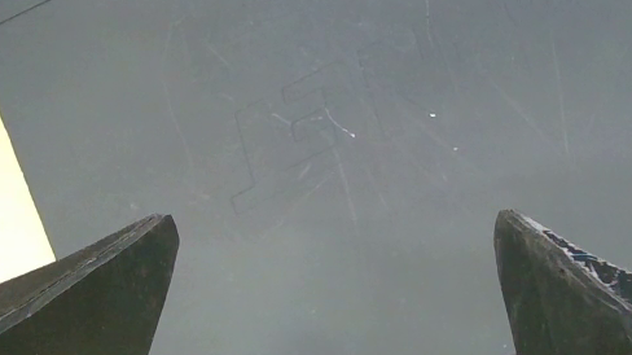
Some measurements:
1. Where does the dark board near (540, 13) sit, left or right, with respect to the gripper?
right
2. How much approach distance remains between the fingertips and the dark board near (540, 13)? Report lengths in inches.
6.1
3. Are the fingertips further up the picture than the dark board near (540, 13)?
no
